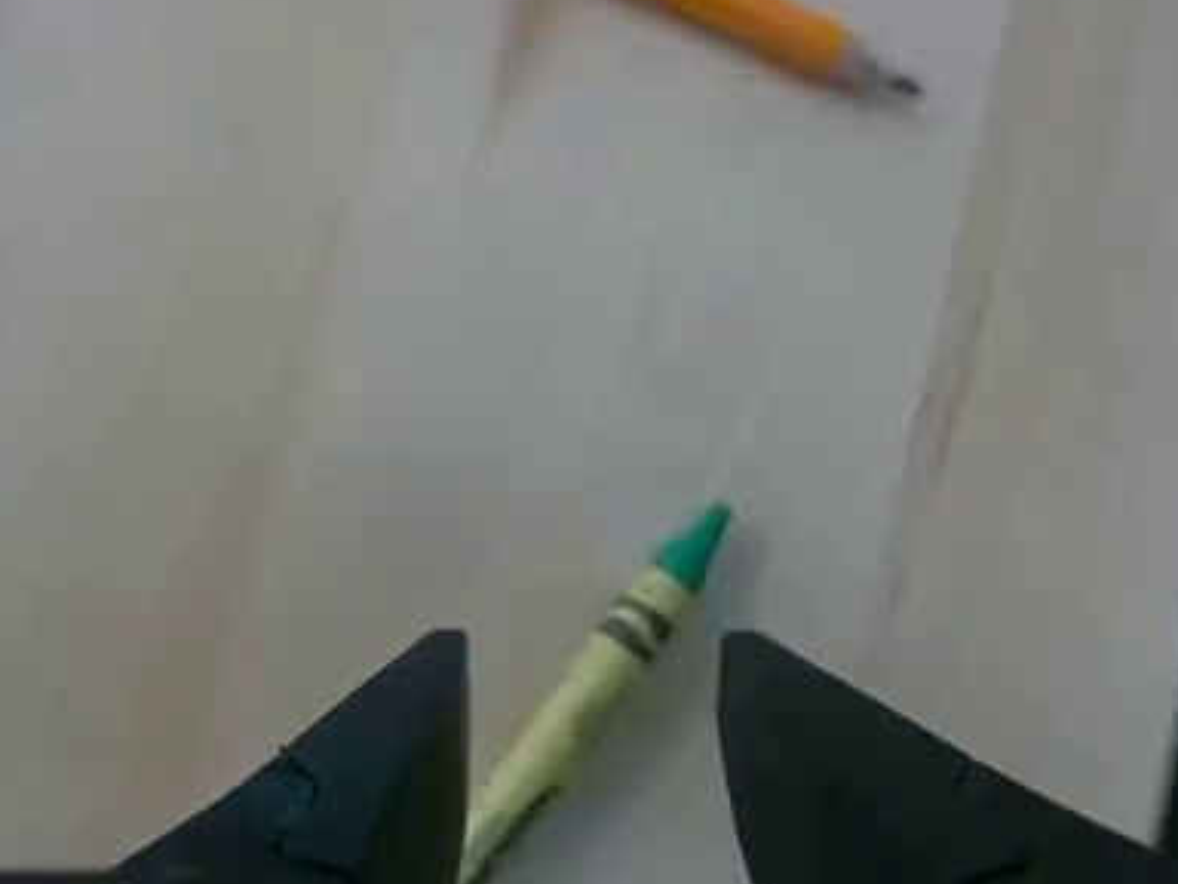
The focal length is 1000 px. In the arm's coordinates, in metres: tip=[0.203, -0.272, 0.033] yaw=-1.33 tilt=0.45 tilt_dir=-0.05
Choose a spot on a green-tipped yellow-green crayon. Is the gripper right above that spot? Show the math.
Green-tipped yellow-green crayon: pixel (602, 673)
Where the gripper would land: (559, 664)
Gap right in the picture ≈ 0.005 m
Gap up in the picture ≈ -0.001 m
Picture right, in the arm's axes = (cos(yaw), sin(yaw)) = (cos(-1.33), sin(-1.33)) = (0.238, -0.971)
Picture up, in the arm's axes = (-sin(yaw), cos(yaw)) = (0.971, 0.238)
Move = gap right × picture right + gap up × picture up = 0.005 × (0.238, -0.971) + (-0.001) × (0.971, 0.238) = (0.000, -0.005) m
Target = tip + move = (0.203, -0.272) + (0.000, -0.005) = (0.203, -0.277) m
Length of the move = √(0.000² + (-0.005)²) = 0.005 m
Lined up (within 0.02 m)? 0.005 < 0.02, so yes
